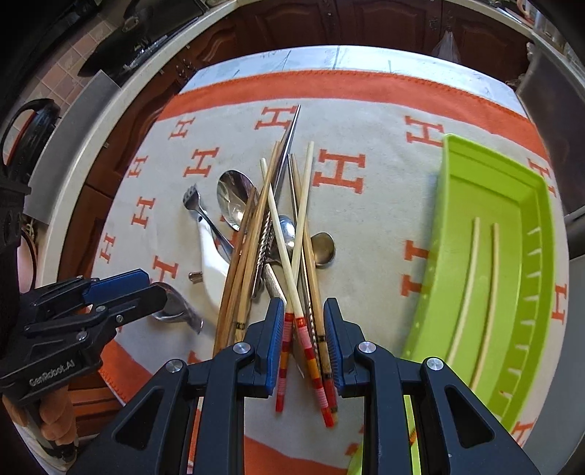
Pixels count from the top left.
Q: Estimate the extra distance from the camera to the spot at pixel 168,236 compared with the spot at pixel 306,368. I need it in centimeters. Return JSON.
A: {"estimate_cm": 6.9}
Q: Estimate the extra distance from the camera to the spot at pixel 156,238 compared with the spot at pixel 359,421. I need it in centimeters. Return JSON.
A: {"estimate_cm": 9.4}
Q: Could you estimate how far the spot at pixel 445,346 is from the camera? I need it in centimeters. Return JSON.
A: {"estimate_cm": 13.8}
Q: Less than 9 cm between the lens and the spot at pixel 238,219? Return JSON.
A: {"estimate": false}
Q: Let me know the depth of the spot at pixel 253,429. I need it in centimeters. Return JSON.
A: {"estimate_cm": 15.4}
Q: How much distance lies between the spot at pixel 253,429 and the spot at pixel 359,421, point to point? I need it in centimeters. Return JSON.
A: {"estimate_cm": 9.5}
